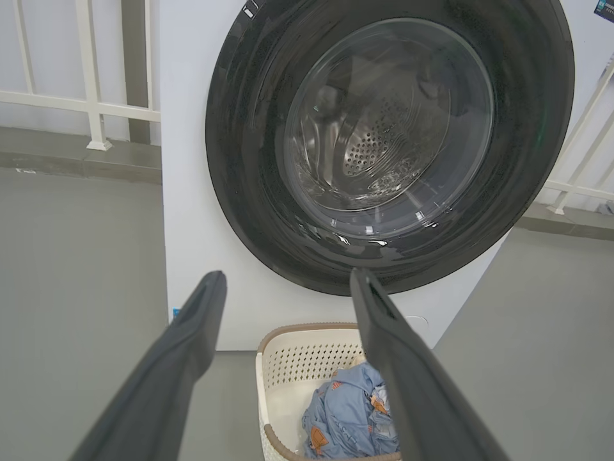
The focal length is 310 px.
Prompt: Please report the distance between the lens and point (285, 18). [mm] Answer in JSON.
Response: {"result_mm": 320}

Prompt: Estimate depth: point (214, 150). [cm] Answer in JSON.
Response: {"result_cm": 37.6}

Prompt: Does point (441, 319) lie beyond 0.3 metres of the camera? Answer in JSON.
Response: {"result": true}

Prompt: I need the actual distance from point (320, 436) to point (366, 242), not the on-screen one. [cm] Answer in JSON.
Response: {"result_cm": 30.6}

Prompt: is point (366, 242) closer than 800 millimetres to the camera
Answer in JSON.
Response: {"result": true}

